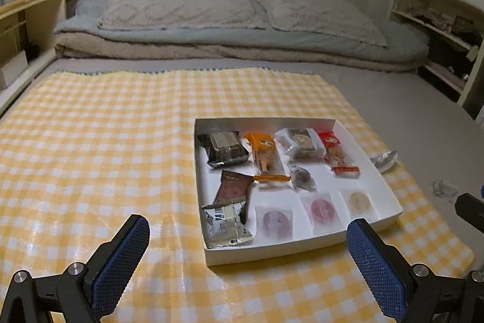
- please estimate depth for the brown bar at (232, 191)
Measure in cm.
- Roughly 42.6 centimeters from the viewpoint.
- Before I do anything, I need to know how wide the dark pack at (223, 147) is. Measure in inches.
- Probably around 3.0 inches.
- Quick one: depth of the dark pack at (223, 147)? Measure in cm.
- Close to 47.8 centimeters.
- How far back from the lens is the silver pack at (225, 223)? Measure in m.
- Maybe 0.375 meters.
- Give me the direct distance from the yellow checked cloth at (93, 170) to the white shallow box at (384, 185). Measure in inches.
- The distance is about 23.2 inches.
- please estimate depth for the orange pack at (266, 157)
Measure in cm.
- It's roughly 47.3 centimeters from the lens.
